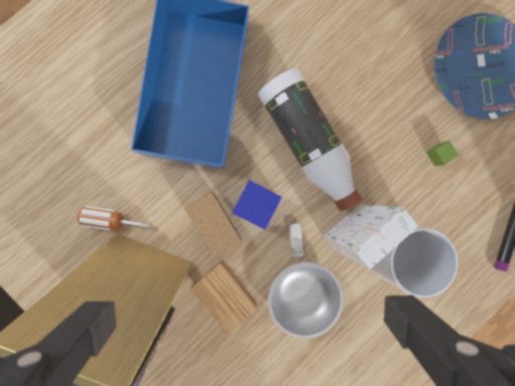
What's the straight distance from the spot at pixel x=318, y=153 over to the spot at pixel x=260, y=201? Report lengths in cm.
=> About 8 cm.
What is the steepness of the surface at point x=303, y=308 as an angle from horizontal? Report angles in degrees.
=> About 1 degree.
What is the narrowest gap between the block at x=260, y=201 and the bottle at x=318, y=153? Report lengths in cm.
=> About 4 cm.
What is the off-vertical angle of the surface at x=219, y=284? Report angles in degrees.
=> About 90 degrees.
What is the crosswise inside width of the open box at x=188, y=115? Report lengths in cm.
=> About 10 cm.
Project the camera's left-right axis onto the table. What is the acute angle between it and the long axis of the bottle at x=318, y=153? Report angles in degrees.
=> About 59 degrees.
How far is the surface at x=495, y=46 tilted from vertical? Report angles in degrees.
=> About 90 degrees.
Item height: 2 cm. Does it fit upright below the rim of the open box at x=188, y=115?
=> Yes.
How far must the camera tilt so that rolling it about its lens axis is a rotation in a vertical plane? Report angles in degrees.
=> About 87 degrees.
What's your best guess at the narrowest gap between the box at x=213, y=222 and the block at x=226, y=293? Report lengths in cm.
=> About 1 cm.
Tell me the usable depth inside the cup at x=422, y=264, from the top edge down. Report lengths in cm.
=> About 7 cm.
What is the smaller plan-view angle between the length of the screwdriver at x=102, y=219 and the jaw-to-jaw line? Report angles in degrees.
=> About 10 degrees.
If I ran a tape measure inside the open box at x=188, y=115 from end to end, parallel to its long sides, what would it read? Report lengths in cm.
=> About 17 cm.
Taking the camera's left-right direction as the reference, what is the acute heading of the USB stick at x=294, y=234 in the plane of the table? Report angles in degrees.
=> About 83 degrees.
